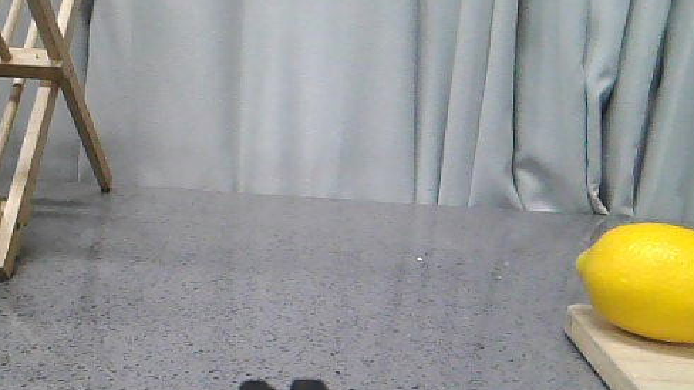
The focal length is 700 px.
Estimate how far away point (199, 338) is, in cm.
41.0
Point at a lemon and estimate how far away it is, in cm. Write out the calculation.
Location: (660, 279)
Endpoints: (657, 224), (657, 338)
Apparent span = 338 − 224 = 114 px
True span ≈ 6.2 cm
Depth = focal length × true span / apparent span = 700 × 6.2 / 114 = 38.1 cm
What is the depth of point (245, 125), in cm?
78.1
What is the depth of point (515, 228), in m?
0.70
